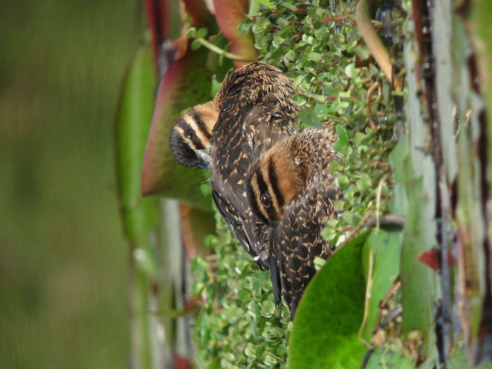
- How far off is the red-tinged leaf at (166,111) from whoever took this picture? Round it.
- 80 centimeters
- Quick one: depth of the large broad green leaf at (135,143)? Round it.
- 80 centimeters
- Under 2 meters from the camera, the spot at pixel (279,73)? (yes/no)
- yes
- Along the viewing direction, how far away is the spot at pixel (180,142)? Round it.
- 77 centimeters
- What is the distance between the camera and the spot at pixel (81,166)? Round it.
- 82 centimeters
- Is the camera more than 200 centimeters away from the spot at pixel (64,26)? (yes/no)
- no
